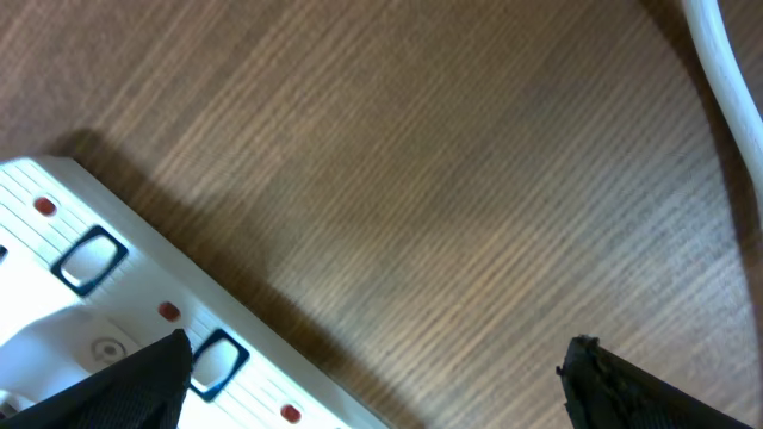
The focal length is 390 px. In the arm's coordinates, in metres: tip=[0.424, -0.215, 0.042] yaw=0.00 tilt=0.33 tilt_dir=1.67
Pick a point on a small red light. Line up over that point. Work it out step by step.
Small red light: at (292, 411)
Spot straight below the gripper: (382, 292)
Error right in the image ≈ -0.030 m
Error up in the image ≈ -0.037 m
Image right, in the arm's axes = (cos(yaw), sin(yaw)) = (cos(0.00), sin(0.00)) = (1.000, 0.000)
Image up, in the arm's axes = (-sin(yaw), cos(yaw)) = (0.000, 1.000)
Move = error right × image right + error up × image up = -0.030 × (1.000, 0.000) + (-0.037) × (0.000, 1.000) = (-0.030, -0.037) m
New position = tip + move = (0.424, -0.215) + (-0.030, -0.037) = (0.394, -0.252) m
Length of the move = √((-0.030)² + (-0.037)²) = 0.048 m
Lined up already (within 0.02 m)? 0.048 ≥ 0.02, so no
